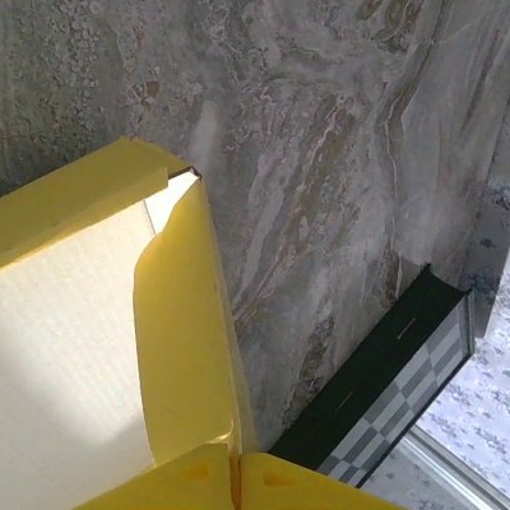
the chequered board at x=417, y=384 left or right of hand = right
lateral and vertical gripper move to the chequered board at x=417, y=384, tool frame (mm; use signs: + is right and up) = (175, -211)
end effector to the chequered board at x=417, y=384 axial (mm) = 314
